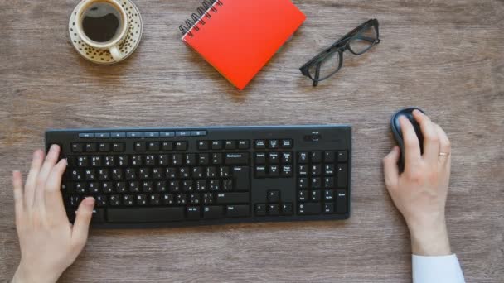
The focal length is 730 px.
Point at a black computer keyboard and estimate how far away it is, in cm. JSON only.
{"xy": [207, 175], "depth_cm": 105.1}
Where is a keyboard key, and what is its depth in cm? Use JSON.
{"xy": [145, 214], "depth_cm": 105.2}
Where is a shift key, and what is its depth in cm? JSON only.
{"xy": [232, 198], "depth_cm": 105.7}
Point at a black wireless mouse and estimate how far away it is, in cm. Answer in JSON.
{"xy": [399, 133], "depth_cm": 106.8}
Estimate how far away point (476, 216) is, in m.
1.095
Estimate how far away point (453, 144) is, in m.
1.092
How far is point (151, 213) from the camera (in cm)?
105.2
